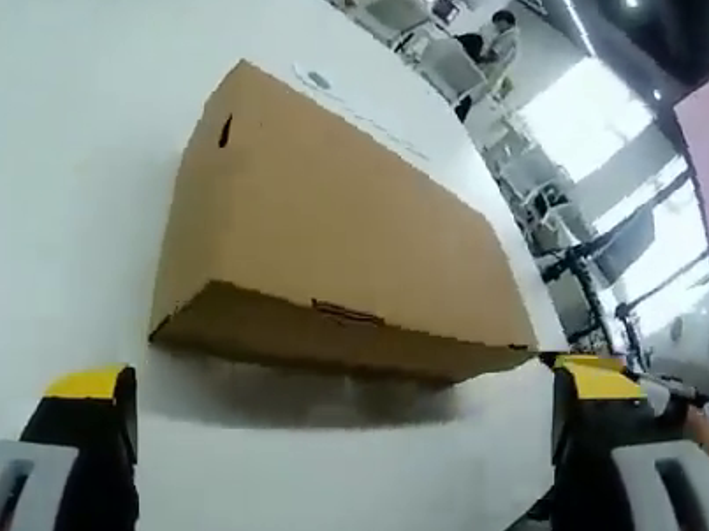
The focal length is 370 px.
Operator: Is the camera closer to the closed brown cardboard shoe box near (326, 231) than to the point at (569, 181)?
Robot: yes
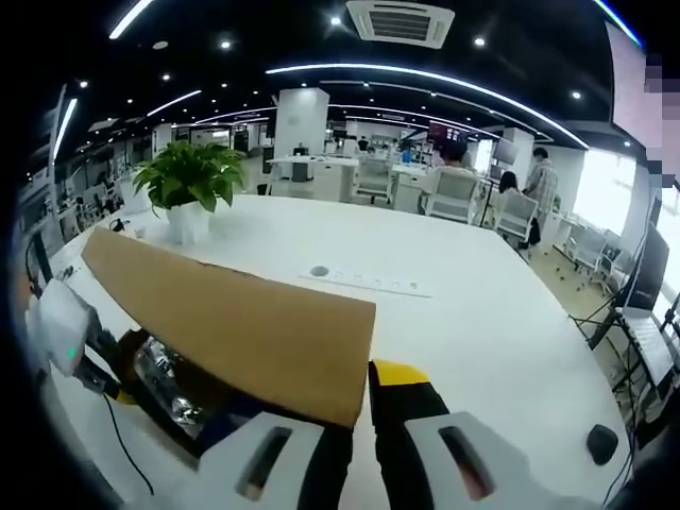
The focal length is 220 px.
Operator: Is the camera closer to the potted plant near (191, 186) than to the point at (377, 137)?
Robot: yes
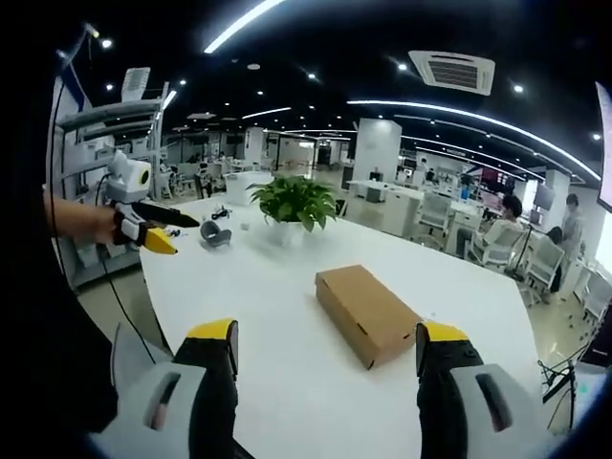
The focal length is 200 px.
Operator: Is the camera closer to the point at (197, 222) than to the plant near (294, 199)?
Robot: yes
